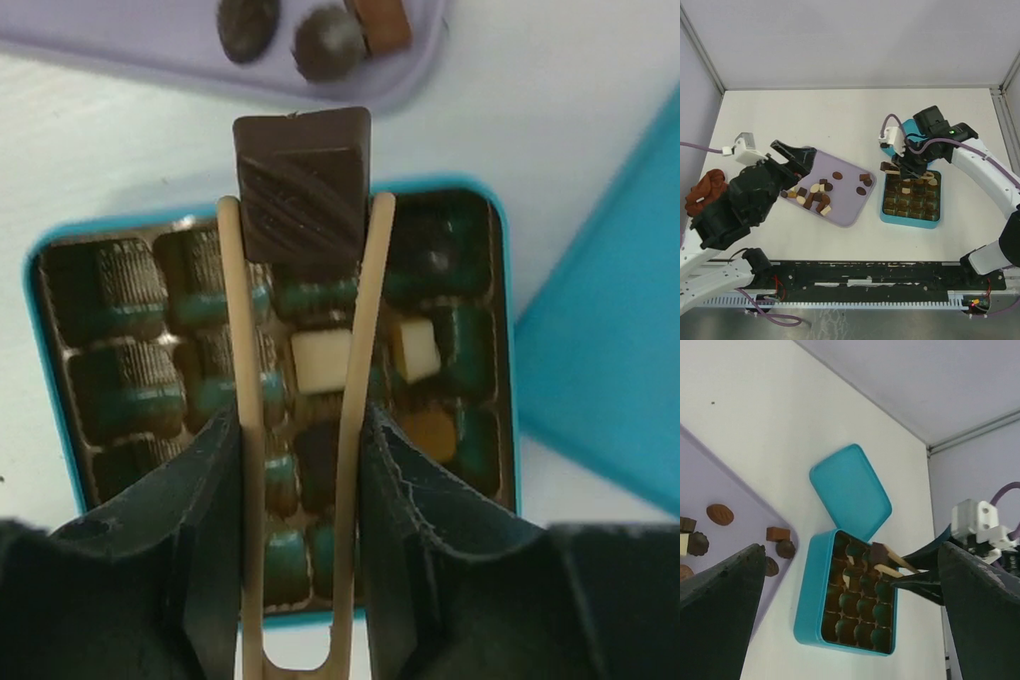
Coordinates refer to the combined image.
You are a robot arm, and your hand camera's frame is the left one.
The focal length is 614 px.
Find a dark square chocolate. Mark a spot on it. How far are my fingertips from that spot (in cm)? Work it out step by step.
Where the fingertips would meet: at (302, 411), depth ≈ 15.0 cm
Dark square chocolate: at (303, 192), depth ≈ 11.1 cm
Forward = object depth − fingertip depth = 11.1 − 15.0 = -3.9 cm
Right of the fingertips ≈ 0.1 cm
Down from the fingertips ≈ -4.4 cm
Total distance = √(forward² + right² + down²) = √((-3.9)² + 0.1² + (-4.4)²) = 5.9 cm
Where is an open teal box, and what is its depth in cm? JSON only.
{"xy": [44, 354], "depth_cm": 23.2}
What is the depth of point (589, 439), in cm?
30.3
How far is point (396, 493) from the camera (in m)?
0.09
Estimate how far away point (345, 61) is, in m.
0.24
